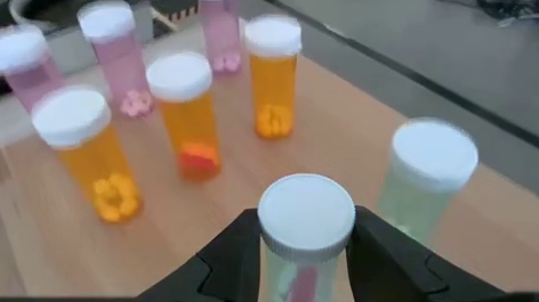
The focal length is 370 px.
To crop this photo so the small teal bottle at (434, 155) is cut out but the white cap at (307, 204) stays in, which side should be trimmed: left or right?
right
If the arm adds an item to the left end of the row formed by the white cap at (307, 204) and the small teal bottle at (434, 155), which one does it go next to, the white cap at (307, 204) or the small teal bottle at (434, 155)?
the white cap
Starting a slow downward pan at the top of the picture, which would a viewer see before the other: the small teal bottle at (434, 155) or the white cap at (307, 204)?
the small teal bottle
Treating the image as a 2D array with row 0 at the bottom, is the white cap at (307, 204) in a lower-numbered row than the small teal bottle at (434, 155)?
yes
